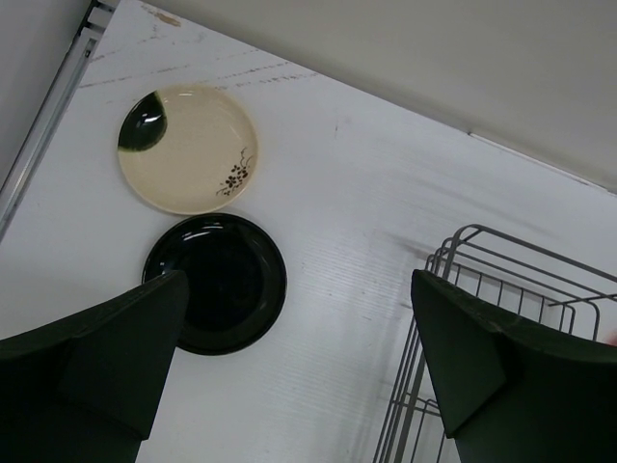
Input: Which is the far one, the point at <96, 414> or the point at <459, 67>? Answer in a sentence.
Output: The point at <459, 67> is more distant.
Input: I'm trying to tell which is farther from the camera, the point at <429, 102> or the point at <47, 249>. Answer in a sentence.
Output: The point at <429, 102> is further.
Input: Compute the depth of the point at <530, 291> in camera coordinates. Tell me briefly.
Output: Estimated at 489 millimetres.
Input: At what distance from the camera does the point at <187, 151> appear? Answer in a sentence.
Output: The camera is 428 millimetres from the point at <187, 151>.
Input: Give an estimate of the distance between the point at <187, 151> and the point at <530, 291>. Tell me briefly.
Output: 464 millimetres or so.
